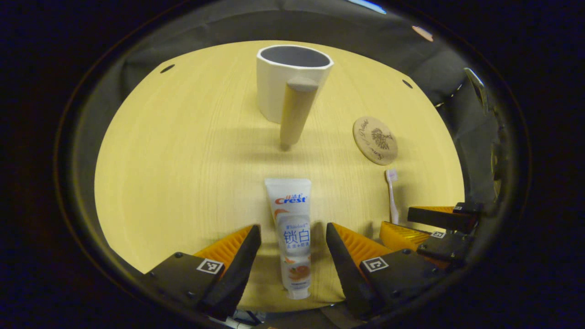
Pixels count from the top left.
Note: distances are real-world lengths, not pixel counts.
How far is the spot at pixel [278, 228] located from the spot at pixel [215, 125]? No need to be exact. 185 mm
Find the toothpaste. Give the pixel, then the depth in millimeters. [292, 233], 144 mm
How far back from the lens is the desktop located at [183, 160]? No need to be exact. 170 mm
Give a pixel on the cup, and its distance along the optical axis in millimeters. [292, 82], 96 mm
